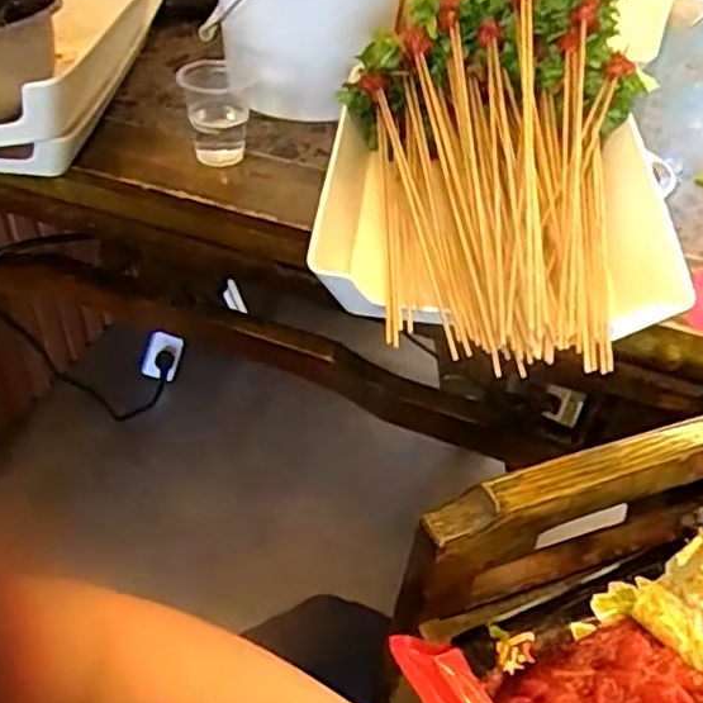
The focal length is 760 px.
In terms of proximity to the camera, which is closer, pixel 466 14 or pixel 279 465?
pixel 466 14

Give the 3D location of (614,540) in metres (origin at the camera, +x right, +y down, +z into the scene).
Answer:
(0.190, 0.138, 0.564)

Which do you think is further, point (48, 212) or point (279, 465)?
point (279, 465)

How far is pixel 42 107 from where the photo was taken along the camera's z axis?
62.4 cm

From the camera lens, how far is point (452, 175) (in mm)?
583

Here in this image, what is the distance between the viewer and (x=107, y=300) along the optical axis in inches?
33.27

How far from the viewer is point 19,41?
0.689 m

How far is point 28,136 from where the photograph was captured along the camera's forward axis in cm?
65.9

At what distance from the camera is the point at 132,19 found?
0.828m

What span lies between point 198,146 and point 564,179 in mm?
396

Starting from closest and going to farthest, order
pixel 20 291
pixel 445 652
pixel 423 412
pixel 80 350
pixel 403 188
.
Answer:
pixel 445 652, pixel 403 188, pixel 423 412, pixel 20 291, pixel 80 350

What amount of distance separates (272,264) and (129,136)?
0.235 metres

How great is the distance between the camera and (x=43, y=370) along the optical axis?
5.058ft

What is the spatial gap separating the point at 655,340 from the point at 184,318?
473mm

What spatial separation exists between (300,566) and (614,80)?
1.006 meters

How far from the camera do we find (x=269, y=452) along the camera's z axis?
60.32 inches

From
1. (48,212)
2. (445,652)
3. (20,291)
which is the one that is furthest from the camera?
(20,291)

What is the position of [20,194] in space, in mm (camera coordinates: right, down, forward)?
(-364, -172, 816)

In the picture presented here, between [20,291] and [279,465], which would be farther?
[279,465]

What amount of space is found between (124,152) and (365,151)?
25.2 cm

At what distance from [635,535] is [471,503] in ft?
0.598

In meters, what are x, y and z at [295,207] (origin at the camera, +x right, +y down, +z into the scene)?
(-0.050, -0.125, 0.671)

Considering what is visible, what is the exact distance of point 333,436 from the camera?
4.819 ft
